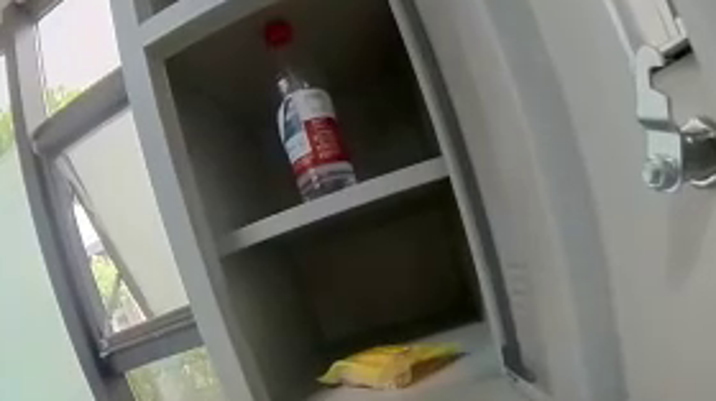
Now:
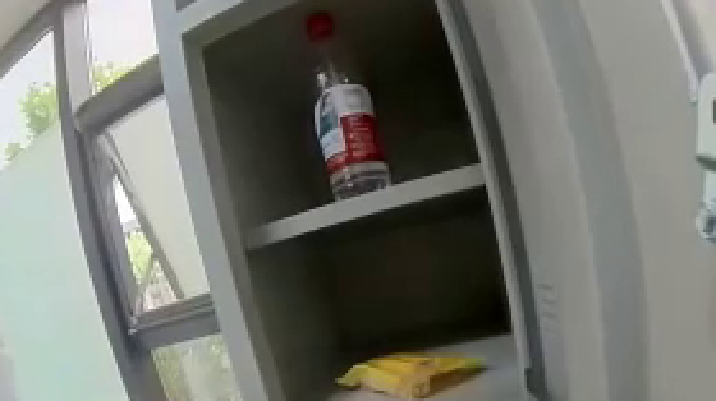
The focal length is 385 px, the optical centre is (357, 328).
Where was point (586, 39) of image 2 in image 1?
[536, 31]
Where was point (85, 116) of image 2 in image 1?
[42, 138]
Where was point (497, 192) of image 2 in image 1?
[461, 183]
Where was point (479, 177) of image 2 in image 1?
[442, 169]
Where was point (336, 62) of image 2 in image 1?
[295, 68]
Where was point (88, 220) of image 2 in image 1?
[51, 245]
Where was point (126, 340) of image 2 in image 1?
[98, 365]
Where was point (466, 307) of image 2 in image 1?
[439, 300]
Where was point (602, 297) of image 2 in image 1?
[568, 265]
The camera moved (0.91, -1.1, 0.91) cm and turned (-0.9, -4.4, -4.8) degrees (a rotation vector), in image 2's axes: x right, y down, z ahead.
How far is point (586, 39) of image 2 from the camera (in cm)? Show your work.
Same point in image 1: (536, 31)
Lens distortion: too large to triangulate
Estimated depth: about 13.7 cm
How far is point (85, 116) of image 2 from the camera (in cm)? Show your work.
Same point in image 1: (42, 138)
Lens distortion: too large to triangulate
Estimated depth: about 115.3 cm
